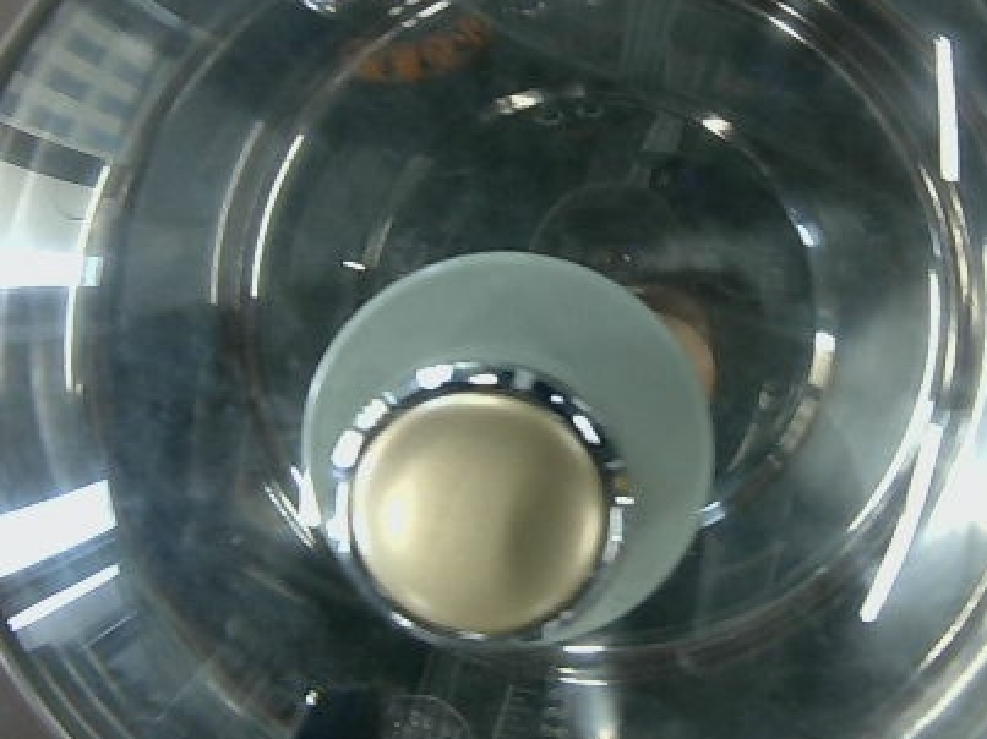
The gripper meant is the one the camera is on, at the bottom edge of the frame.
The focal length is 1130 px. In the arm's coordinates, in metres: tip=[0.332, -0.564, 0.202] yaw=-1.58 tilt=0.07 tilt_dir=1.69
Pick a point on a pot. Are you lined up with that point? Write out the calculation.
Pot: pixel (395, 309)
Spot straight below the gripper: (718, 405)
Error right in the image ≈ -0.048 m
Error up in the image ≈ 0.056 m
Image right, in the arm's axes = (cos(yaw), sin(yaw)) = (cos(-1.58), sin(-1.58)) = (-0.009, -1.000)
Image up, in the arm's axes = (-sin(yaw), cos(yaw)) = (1.000, -0.009)
Move = error right × image right + error up × image up = -0.048 × (-0.009, -1.000) + 0.056 × (1.000, -0.009) = (0.056, 0.047) m
Goal = tip + move = (0.332, -0.564) + (0.056, 0.047) = (0.388, -0.517) m
Length of the move = √(0.056² + 0.047²) = 0.073 m
Lined up (within 0.02 m)? 0.073 ≥ 0.02, so no
